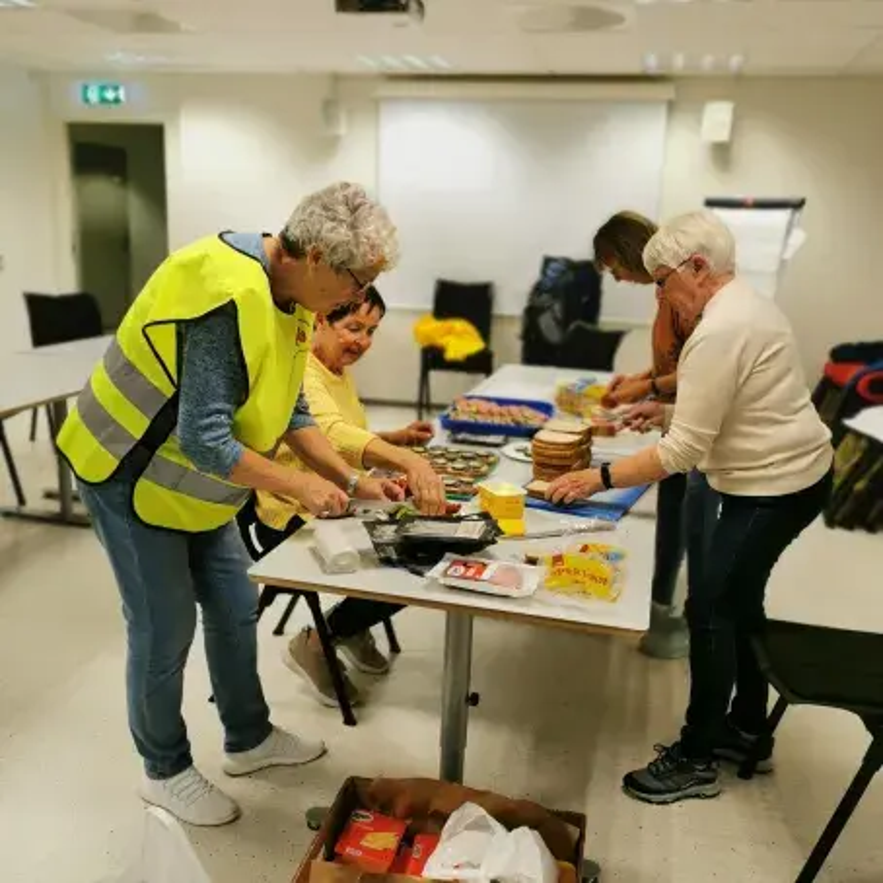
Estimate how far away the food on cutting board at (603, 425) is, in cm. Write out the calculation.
Opposite edges: (590, 426), (618, 426)
Actual size ≈ 8.5 cm
Size in pixels = 618 − 590 = 28 px
Focal length ≈ 930 px
Depth = focal length × actual size ÷ size in pixels = 930 × 8.5 ÷ 28 = 282.3 cm
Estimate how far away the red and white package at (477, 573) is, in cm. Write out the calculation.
Opposite edges: (430, 569), (539, 583)
Actual size ≈ 19.5 cm
Size in pixels = √((539 − 430)² + (583 − 569)²) = 110 px
Depth = focal length × actual size ÷ size in pixels = 930 × 19.5 ÷ 110 = 164.9 cm
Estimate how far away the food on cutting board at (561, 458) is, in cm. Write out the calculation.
Opposite edges: (531, 455), (591, 455)
Actual size ≈ 14.9 cm
Size in pixels = 591 − 531 = 60 px
Depth = focal length × actual size ÷ size in pixels = 930 × 14.9 ÷ 60 = 230.9 cm
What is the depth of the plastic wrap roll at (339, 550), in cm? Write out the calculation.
Opposite edges: (321, 520), (347, 573)
Actual size ≈ 10.9 cm
Size in pixels = √((347 − 321)² + (573 − 520)²) = 59 px
Depth = focal length × actual size ÷ size in pixels = 930 × 10.9 ÷ 59 = 171.8 cm
